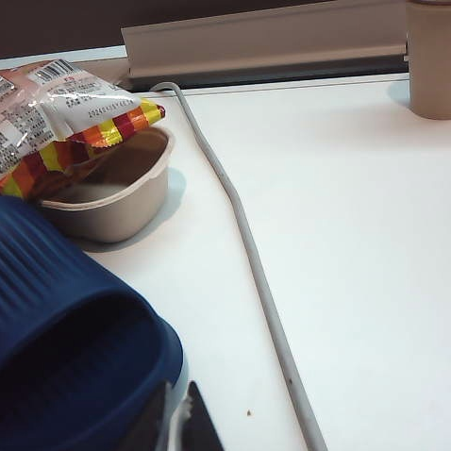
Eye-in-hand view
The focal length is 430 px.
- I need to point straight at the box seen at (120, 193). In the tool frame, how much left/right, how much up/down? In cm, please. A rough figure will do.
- Move 6 cm to the left and 5 cm down.
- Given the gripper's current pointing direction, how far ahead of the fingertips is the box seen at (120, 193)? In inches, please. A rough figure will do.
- Roughly 7 in.
